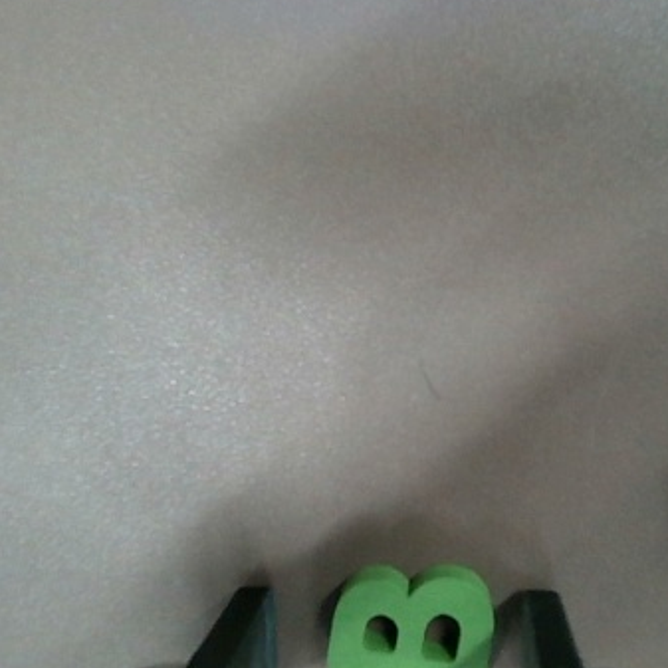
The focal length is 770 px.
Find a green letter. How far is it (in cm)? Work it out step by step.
Pixel: (415, 637)
Edge pixels: (335, 614), (492, 638)
Size in the image = sqrt((492 - 335)^2 + (638 - 614)^2) = 159 px
True size ≈ 3.1 cm
Depth = focal length * true size / size in the image = 770 * 3.1 / 159 = 15.0 cm
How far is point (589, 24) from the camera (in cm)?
13.9
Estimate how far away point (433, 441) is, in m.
0.15
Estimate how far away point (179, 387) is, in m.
0.15
